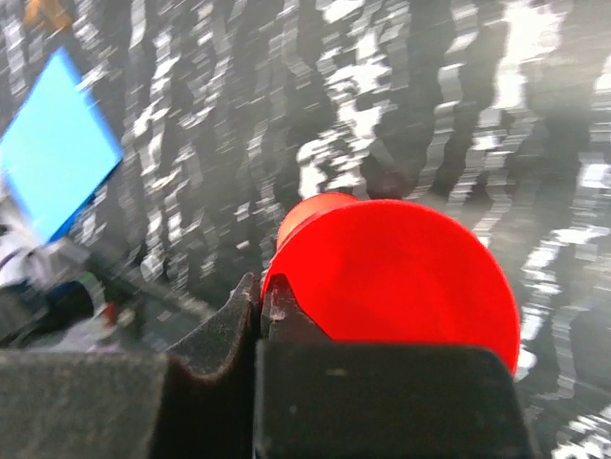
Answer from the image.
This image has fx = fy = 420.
Compute the depth of pixel 232,405 in camera coordinates. Roughly is fine. Don't use digits.
=> fifty-five millimetres
From this vantage point, how far off is pixel 381,20? Roughly is fine. Don't use digits.
=> two hundred ninety-seven millimetres
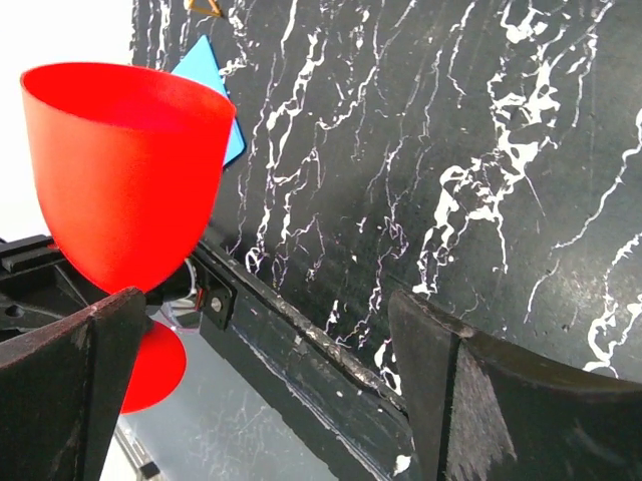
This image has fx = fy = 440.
Compute the depth of pixel 396,59 in camera coordinates. Roughly is fine. Don't use digits.
=> three hundred seventy-two millimetres
From this vantage point, how far off is pixel 23,155? Roughly is fine. Don't use digits.
=> six hundred fifty-one millimetres
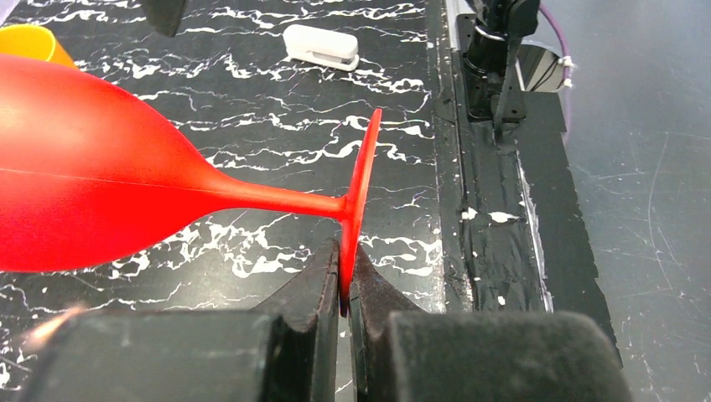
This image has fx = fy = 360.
Compute the depth of pixel 499,186 in camera coordinates. Roughly is fine. Don't use digits.
=> four hundred five millimetres
From this vantage point, how far off is pixel 426,249? Roughly is fine. Don't use digits.
=> three hundred seventy-two millimetres
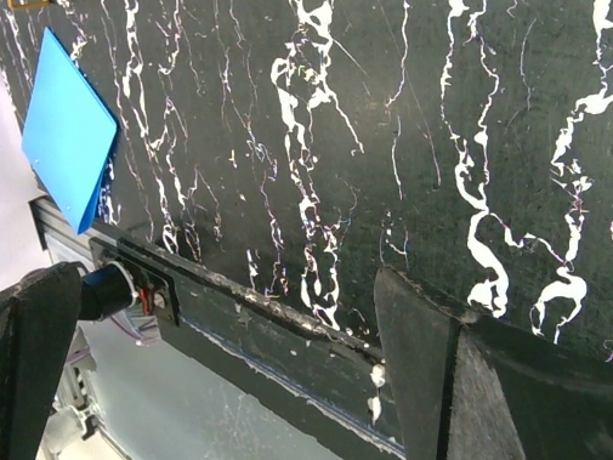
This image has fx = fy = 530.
Compute the depth of pixel 325,43 in camera coordinates. Roughly is fine. Don't use digits.
=> three hundred thirty-two millimetres
From this vantage point, how far off is pixel 21,221? Roughly is fine. Don't use digits.
=> eight hundred thirty-three millimetres
